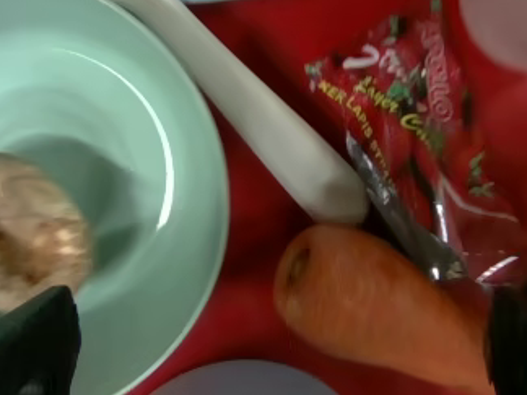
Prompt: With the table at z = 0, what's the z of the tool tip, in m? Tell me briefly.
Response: The tool tip's height over the table is 0.093 meters.

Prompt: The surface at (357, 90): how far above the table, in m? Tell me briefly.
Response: Measured up from the table, the surface at (357, 90) is at 0.017 meters.

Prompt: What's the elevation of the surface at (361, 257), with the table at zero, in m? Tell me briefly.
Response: The surface at (361, 257) is 0.035 meters above the table.

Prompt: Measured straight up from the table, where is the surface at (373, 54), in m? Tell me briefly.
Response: Relative to the table, the height of the surface at (373, 54) is 0.020 meters.

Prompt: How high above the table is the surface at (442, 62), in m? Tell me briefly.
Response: The surface at (442, 62) is 0.015 meters above the table.

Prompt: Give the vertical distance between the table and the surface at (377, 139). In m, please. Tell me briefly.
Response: Relative to the table, the height of the surface at (377, 139) is 0.022 meters.

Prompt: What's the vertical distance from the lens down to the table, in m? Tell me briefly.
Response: The lens's height over the table is 0.185 meters.

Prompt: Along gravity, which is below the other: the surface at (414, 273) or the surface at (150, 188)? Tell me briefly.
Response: The one that's lower is the surface at (150, 188).

